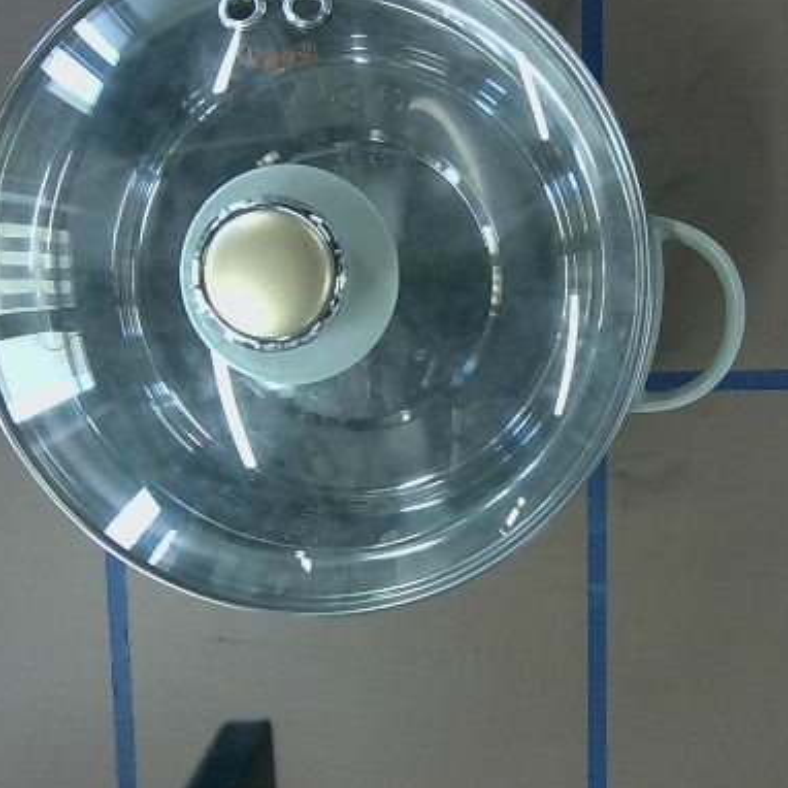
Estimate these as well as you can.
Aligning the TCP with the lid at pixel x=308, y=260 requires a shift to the left.
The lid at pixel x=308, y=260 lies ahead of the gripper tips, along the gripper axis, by 0.120 m.
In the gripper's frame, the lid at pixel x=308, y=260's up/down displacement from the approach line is 0.082 m up.
